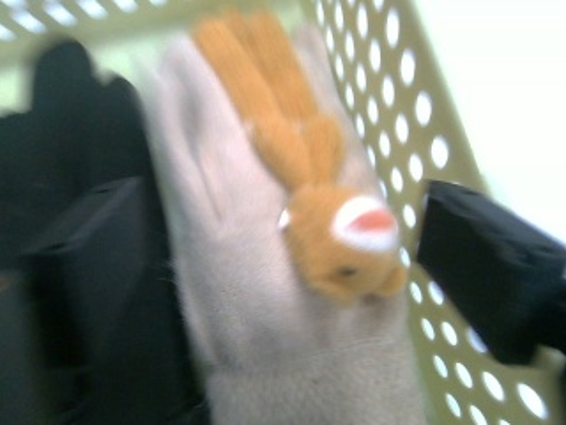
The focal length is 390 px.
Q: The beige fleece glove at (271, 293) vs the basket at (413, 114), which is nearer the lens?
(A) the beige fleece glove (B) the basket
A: A
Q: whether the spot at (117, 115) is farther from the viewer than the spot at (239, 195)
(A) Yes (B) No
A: A
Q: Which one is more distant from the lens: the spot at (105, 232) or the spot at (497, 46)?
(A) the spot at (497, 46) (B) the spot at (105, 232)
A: A
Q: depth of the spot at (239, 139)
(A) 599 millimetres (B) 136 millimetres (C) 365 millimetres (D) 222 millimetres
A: B
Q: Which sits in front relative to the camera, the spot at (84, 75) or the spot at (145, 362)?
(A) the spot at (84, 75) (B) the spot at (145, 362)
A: B
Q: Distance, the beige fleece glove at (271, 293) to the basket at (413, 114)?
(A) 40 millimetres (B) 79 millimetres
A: B
